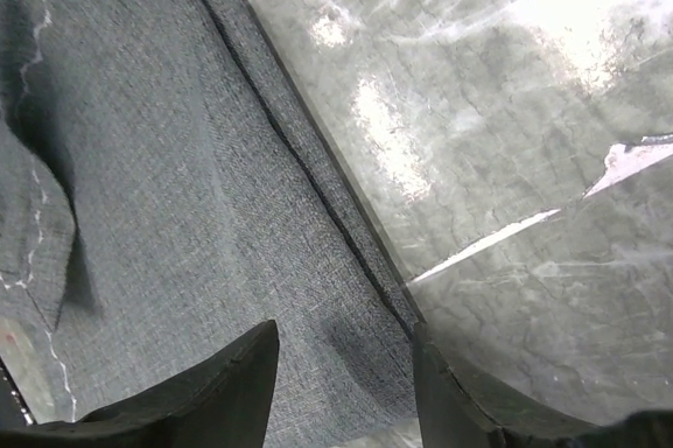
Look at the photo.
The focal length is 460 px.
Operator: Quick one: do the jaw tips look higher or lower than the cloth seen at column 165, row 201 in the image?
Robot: Lower
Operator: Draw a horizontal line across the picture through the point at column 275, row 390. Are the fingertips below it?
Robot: No
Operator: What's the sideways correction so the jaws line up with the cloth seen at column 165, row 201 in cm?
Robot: 8.7 centimeters left
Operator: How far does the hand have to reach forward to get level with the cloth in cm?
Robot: Approximately 8.4 centimeters
